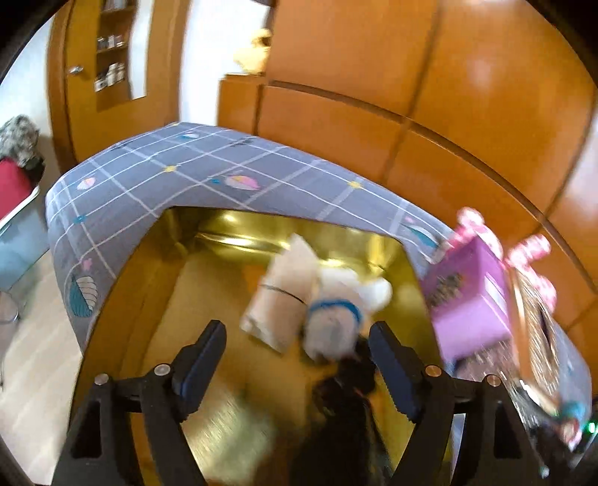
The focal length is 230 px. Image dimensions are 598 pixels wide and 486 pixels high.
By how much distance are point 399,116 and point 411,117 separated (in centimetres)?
2.7

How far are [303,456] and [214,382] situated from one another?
0.095 meters

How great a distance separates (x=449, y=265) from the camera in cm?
22.5

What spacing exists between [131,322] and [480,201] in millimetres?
615

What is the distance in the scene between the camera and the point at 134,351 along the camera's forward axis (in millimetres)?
161

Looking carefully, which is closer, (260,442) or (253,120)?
(260,442)

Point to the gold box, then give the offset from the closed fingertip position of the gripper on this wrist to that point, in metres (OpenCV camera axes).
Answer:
[123,284], offset (-0.154, -0.014, 0.031)

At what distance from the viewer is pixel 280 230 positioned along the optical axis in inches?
9.96

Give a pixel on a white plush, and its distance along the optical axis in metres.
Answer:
(336, 310), 0.170 metres

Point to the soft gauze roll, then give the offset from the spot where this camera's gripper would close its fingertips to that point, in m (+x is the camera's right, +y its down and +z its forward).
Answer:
(279,295), offset (-0.015, -0.006, 0.058)

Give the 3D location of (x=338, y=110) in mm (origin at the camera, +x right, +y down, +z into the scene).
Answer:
(93, -344, 437)

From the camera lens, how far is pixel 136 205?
0.975 ft

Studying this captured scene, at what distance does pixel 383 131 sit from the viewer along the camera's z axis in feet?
1.360

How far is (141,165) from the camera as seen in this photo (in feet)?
1.272

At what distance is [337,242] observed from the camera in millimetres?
260

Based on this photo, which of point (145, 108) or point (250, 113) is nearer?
point (250, 113)

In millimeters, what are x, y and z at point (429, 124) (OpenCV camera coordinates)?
(269, -276, 348)

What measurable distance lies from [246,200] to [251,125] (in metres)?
0.398

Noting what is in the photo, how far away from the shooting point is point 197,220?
24.7cm

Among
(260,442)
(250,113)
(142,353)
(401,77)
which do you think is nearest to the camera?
(260,442)
